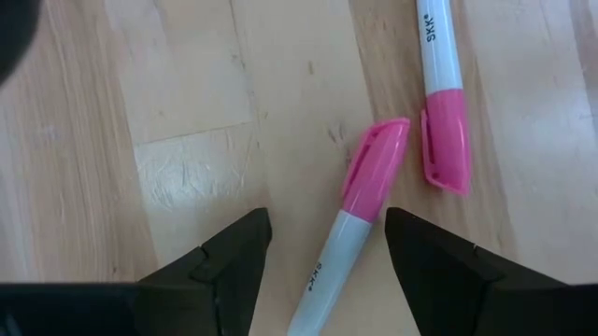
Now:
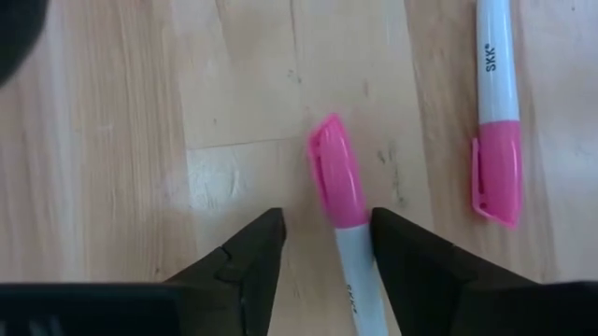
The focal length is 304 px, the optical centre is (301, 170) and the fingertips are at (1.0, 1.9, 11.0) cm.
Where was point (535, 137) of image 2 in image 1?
[482, 104]
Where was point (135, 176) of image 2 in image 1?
[83, 179]
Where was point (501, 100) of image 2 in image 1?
[443, 69]
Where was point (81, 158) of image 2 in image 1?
[26, 164]
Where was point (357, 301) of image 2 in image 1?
[319, 280]
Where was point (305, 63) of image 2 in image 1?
[248, 47]
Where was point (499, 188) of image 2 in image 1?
[449, 157]
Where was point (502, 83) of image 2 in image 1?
[443, 52]
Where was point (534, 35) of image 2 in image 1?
[473, 2]
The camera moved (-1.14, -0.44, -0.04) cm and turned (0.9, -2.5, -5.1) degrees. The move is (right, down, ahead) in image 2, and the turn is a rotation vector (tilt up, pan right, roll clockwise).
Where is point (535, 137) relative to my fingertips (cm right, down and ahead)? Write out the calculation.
In image 1: (482, 104)
Lens distortion: small
Without the rotation = (482, 104) rotated by (-0.9, 2.5, 5.1) degrees = (505, 125)
Parallax in x = 505 - 535 = -30 px
Pixels from centre = 505 - 301 = 204 px
Depth = (focal length * move right - pixels from centre * move ahead) / parallax = (304 * (-1.14) - 204 * (-0.04)) / (-30) = (-346.56 - (-8.16)) / (-30) = -338.4 / (-30) = 11.3 cm
Right of the camera ≈ 8.9 cm
Down from the camera ≈ -1.3 cm
From the fingertips = (right, down, depth) - fingertips = (8.9, -1.3, 11.3) - (1.0, 1.9, 11.0) = (7.9, -3.2, 0.3) cm
Would the fingertips close on that exact spot? no
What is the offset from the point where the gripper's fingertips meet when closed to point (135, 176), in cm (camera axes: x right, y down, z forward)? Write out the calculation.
In image 1: (83, 179)
Lens distortion: small
Without the rotation = (83, 179) rotated by (-0.9, 2.5, 5.1) degrees = (102, 165)
Parallax in x = 102 - 135 = -33 px
Pixels from centre = 102 - 301 = -199 px
Depth = (focal length * move right - pixels from centre * move ahead) / parallax = (304 * (-1.14) - (-199) * (-0.04)) / (-33) = (-346.56 - 7.96) / (-33) = -354.52 / (-33) = 10.7 cm
Right of the camera = (x - centre x) * depth / focal length = (135 - 301) * 10.7 / 304 = -5.8 cm
Down from the camera = (y - centre y) * depth / focal length = (176 - 170) * 10.7 / 304 = 0.2 cm
From the fingertips = (right, down, depth) - fingertips = (-5.8, 0.2, 10.7) - (1.0, 1.9, 11.0) = (-6.8, -1.7, -0.3) cm
Would the fingertips close on that exact spot? no
